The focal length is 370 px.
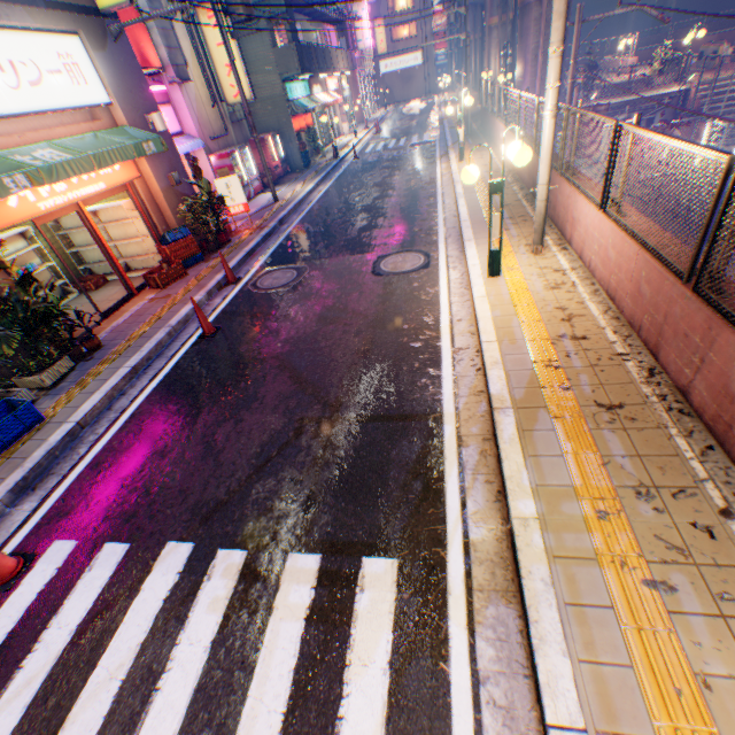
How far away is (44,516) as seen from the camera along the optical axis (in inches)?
183

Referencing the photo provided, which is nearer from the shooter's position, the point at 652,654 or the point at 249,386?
the point at 652,654

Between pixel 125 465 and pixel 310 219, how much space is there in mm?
10727

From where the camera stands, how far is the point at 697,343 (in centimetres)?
367

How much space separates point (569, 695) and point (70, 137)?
40.0 feet

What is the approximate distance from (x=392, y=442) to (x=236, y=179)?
461 inches

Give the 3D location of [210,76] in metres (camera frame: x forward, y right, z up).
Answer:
(16.02, -6.83, 12.69)

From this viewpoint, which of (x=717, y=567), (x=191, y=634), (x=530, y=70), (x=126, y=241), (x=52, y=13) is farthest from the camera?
(x=530, y=70)

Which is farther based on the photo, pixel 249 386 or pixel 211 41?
pixel 211 41

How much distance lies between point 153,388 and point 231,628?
4595 mm

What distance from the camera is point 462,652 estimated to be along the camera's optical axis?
9.21 ft

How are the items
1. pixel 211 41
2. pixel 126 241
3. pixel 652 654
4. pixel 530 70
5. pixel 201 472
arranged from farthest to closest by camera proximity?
1. pixel 530 70
2. pixel 211 41
3. pixel 126 241
4. pixel 201 472
5. pixel 652 654

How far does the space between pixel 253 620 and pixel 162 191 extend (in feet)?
36.8

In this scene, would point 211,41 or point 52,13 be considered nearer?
point 52,13

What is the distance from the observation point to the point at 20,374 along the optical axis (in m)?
6.79

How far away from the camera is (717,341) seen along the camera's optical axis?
3402 mm

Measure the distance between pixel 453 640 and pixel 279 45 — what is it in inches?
1081

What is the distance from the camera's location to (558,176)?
746 cm

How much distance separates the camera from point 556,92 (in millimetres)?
5758

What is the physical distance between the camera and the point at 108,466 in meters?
5.15

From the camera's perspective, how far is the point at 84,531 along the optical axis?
4.36 metres

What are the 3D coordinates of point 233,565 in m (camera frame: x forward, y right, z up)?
(3.69, -1.34, -1.99)

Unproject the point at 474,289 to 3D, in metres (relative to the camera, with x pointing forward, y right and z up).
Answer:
(6.70, 1.96, 1.41)
